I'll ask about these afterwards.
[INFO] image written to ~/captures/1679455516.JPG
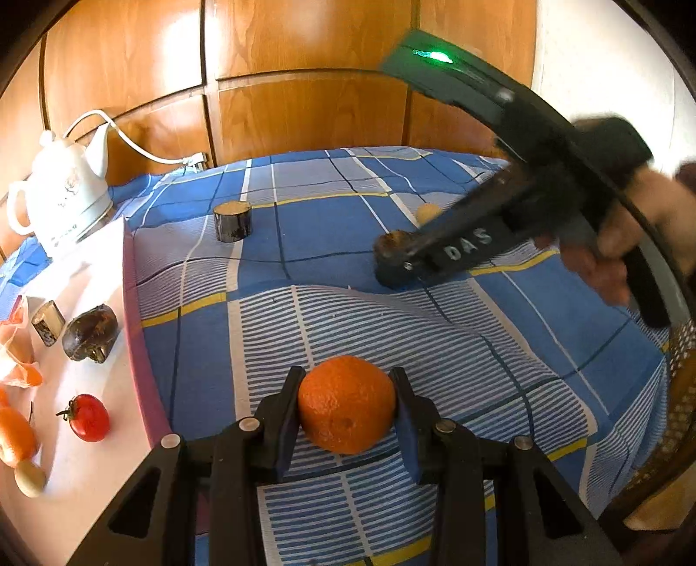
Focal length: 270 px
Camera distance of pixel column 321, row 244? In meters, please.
Somewhere near 0.218m.
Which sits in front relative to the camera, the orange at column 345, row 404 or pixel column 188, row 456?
Closer: pixel column 188, row 456
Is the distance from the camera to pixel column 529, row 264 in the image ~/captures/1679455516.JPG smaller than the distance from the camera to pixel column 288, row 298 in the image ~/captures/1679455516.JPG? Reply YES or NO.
NO
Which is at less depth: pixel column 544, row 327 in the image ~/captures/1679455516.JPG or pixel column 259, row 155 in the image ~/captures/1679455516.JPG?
Pixel column 544, row 327 in the image ~/captures/1679455516.JPG is the nearer one.
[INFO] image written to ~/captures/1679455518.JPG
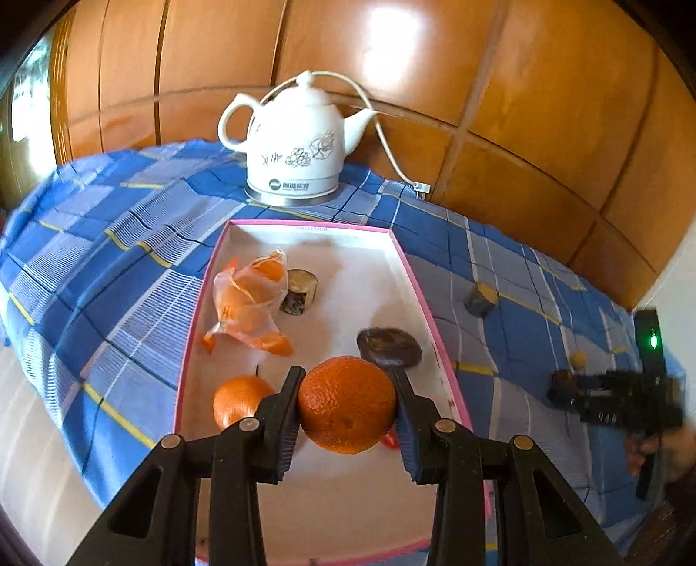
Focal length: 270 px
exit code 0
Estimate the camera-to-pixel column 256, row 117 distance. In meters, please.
It's about 0.297m away.
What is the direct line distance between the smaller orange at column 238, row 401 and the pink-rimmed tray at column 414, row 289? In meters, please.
Close to 0.176m.
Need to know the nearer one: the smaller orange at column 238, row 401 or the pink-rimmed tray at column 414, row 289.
That's the smaller orange.
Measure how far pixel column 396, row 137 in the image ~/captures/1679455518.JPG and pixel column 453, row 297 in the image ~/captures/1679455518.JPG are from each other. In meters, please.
Straight line: 0.338m.
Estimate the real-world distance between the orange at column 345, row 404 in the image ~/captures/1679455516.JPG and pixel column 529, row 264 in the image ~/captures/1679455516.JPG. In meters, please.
Approximately 0.222m.
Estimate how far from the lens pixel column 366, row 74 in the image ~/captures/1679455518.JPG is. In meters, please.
The camera is 0.354m from pixel column 366, row 74 in the image ~/captures/1679455518.JPG.
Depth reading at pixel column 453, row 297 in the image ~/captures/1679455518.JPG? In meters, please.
Pixel column 453, row 297 in the image ~/captures/1679455518.JPG sits about 0.297m away.
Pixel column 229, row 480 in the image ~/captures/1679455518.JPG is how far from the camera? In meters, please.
Around 0.051m.
